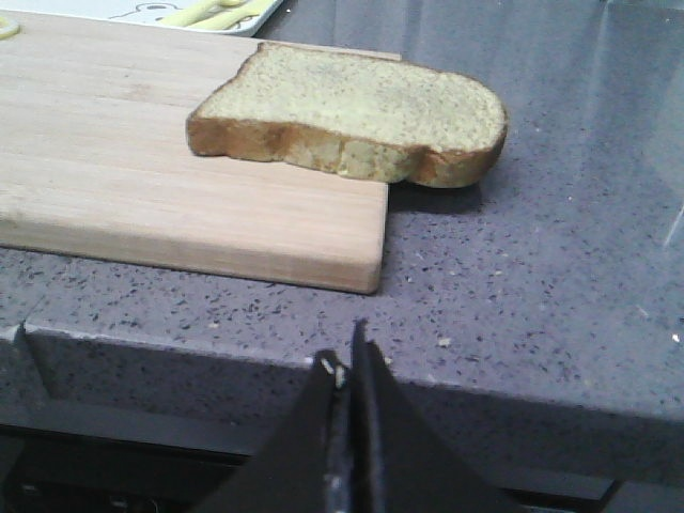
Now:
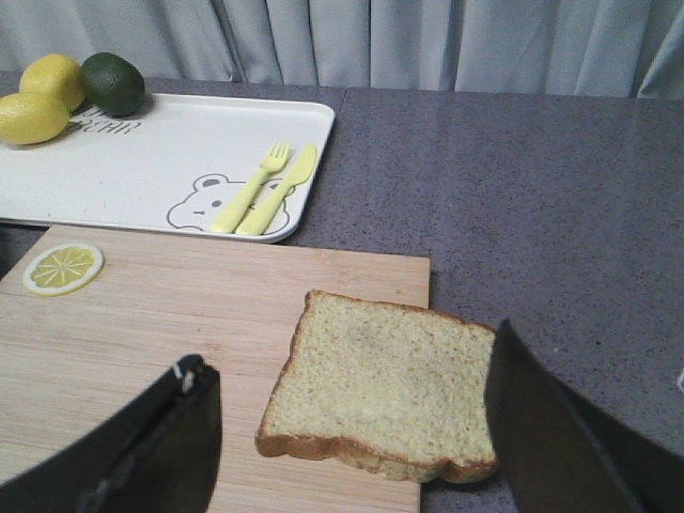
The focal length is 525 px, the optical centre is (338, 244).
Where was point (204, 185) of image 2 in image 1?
[148, 8]
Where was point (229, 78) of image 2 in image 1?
out of view
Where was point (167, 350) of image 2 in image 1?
[85, 85]
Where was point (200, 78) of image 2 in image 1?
out of view
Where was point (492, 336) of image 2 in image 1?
[472, 82]
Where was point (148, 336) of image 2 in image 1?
[62, 74]
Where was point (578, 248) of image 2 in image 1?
[557, 73]
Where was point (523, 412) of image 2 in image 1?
on the gripper
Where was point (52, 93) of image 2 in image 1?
out of view
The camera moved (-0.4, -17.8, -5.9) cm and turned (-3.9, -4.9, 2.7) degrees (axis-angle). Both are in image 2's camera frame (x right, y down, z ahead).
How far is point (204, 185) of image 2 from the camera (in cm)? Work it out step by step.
In image 1: (148, 8)
Lens distortion: small
Corrected for the turn = (148, 8) rotated by (3.9, 4.9, -2.7) degrees = (180, -21)
Parallax in y = -21 - 185 = -206 px
Pixels from centre = -21 - 244 = -265 px
Depth = (focal length * move down - pixels from centre * move ahead) / parallax = (525 * (-17.8) - (-265) * (-5.9)) / (-206) = (-9345 - 1563.5) / (-206) = -10908.5 / (-206) = 53.0 cm
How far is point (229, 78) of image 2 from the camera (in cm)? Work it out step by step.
In image 1: out of view, so can't triangulate
Depth: about 74.0 cm
